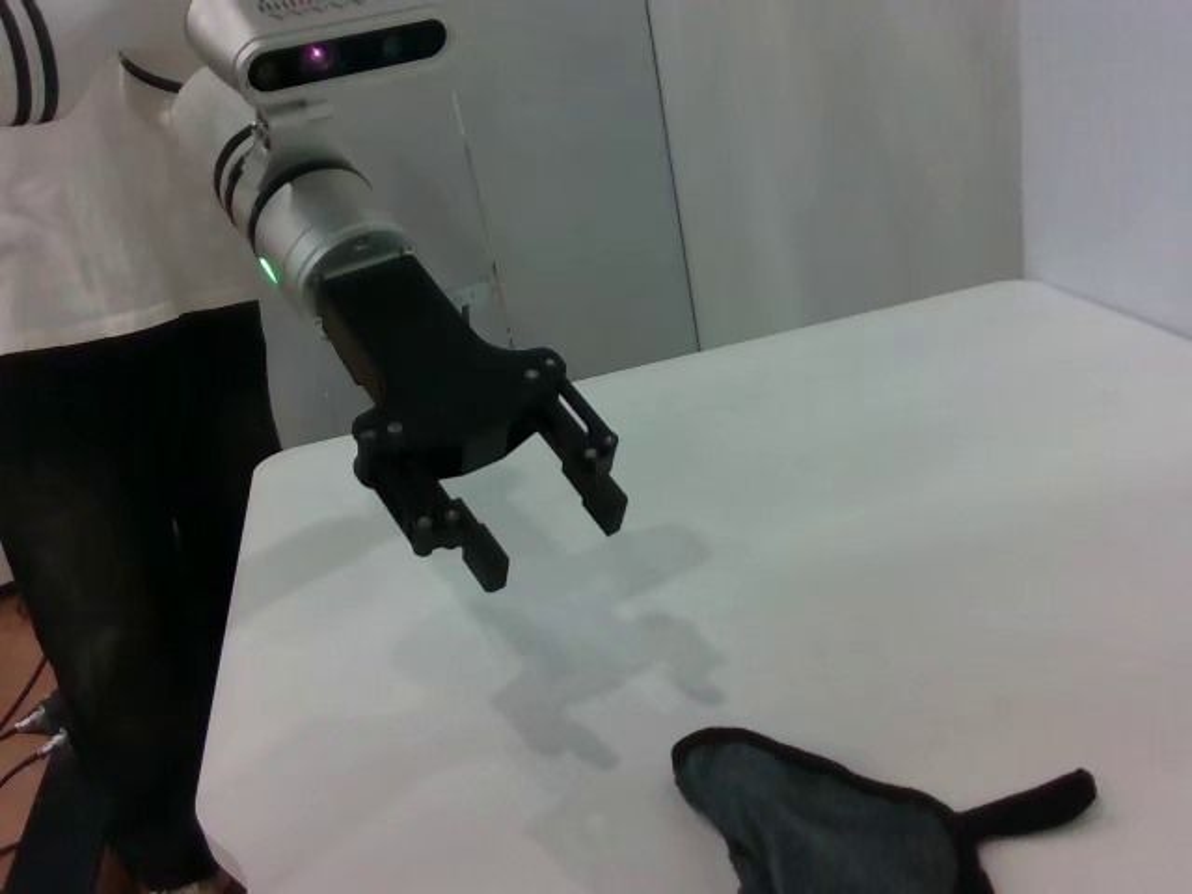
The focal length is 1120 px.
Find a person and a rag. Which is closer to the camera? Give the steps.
Person: at (112, 373), depth ≈ 113.1 cm
Rag: at (839, 827), depth ≈ 37.4 cm
Depths: 37.4 < 113.1
Closer: rag
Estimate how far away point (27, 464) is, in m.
1.106
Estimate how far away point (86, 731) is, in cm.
127.1
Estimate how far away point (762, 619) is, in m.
0.502
